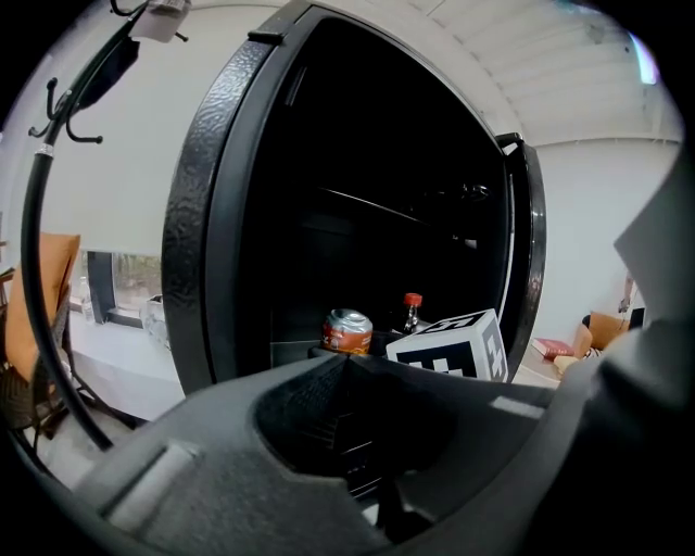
Say the depth of the spot at pixel [320, 319]. Measure in millimeters.
Answer:
416
Say the depth of the spot at pixel [302, 364]. Measure in millimeters.
Answer:
85
Say the depth of the spot at pixel [484, 308]. Measure in millimeters.
Answer:
228
Say the depth of the spot at pixel [386, 367]. Measure in millimeters.
Answer:
81
Say the depth of the spot at pixel [293, 325]. Measure in millimeters.
Answer:
393
